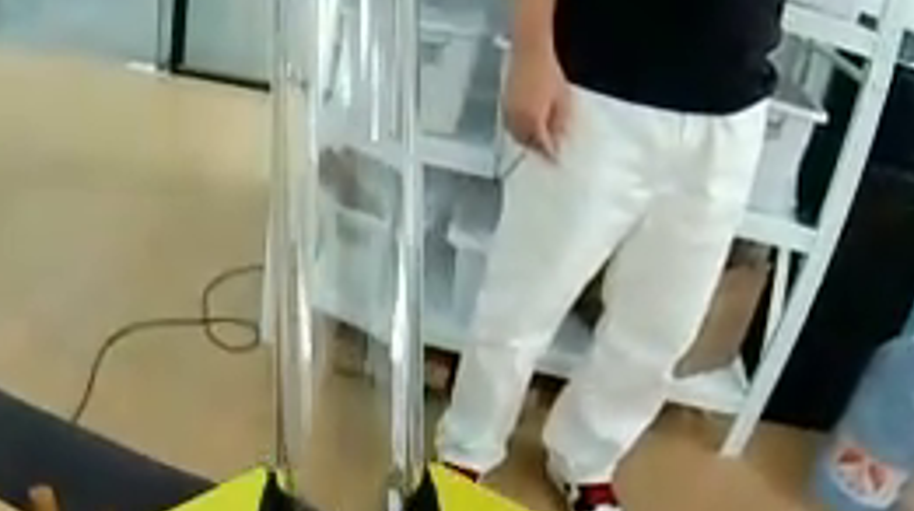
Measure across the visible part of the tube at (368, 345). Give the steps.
Real size ≈ 1.9 cm
Opposite edges: (279, 347), (419, 345)
Size in the image = sqrt((419 - 279)^2 + (347 - 345)^2) = 140 px
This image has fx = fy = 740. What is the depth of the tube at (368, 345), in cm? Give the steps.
Depth = focal length * real size / size in the image = 740 * 1.9 / 140 = 10.0 cm
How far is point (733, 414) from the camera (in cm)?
164.6
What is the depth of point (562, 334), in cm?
156.9
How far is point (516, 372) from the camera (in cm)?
124.7
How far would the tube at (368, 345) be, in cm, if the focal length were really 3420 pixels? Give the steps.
Depth = focal length * real size / size in the image = 3420 * 1.9 / 140 = 46.4 cm
